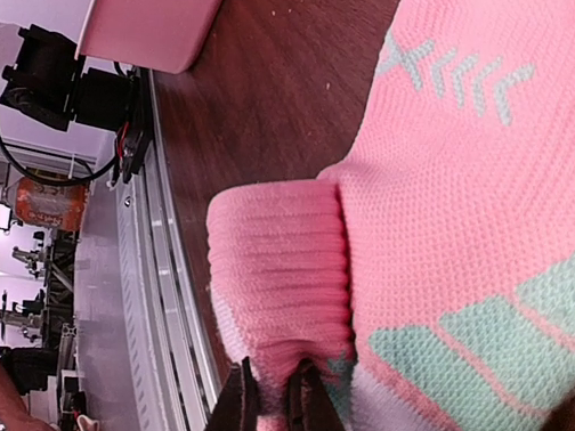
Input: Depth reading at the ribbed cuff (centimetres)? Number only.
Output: 8.8
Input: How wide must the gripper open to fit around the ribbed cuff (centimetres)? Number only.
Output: 3.3
